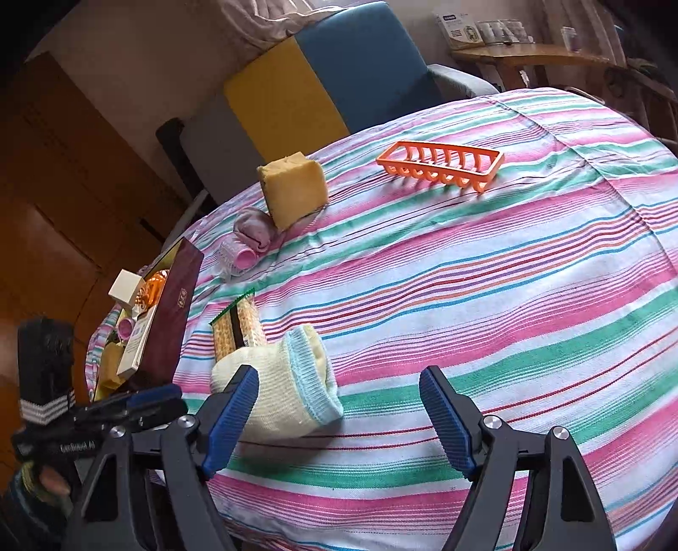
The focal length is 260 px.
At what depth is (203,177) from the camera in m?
1.069

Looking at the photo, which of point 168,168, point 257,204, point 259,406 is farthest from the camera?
point 168,168

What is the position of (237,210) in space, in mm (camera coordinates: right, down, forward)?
(-201, -173, 470)

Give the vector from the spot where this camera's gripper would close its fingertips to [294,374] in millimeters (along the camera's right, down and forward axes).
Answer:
(-24, 4, 4)

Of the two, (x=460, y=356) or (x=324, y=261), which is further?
(x=324, y=261)

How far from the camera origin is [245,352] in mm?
150

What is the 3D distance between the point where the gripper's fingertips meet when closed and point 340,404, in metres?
0.030

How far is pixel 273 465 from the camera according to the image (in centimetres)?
14.2

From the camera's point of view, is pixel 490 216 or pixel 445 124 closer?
pixel 490 216

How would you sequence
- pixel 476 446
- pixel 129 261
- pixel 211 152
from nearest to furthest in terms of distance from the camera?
pixel 476 446 < pixel 211 152 < pixel 129 261

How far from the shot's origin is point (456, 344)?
13.5 centimetres

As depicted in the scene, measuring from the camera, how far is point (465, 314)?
0.467 ft

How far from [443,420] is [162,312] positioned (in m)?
0.334

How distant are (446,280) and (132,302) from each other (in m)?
0.420

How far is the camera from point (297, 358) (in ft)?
0.453

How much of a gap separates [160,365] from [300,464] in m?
0.216

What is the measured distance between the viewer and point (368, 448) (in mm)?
124

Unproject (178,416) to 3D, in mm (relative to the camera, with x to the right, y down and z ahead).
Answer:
(-116, 86, 150)

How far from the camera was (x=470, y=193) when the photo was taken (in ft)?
0.645

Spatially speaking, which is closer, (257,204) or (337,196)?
(337,196)

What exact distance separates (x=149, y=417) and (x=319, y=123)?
1008 millimetres

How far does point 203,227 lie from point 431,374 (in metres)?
0.593

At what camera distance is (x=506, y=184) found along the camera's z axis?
0.589 feet

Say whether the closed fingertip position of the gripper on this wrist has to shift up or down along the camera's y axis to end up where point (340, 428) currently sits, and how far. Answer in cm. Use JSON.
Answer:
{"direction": "down", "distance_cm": 4.0}

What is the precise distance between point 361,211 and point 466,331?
172 millimetres

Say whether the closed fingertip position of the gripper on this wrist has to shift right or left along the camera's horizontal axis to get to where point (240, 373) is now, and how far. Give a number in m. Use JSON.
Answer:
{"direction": "left", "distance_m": 0.044}

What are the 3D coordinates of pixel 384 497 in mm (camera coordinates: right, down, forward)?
(24, 101, 103)
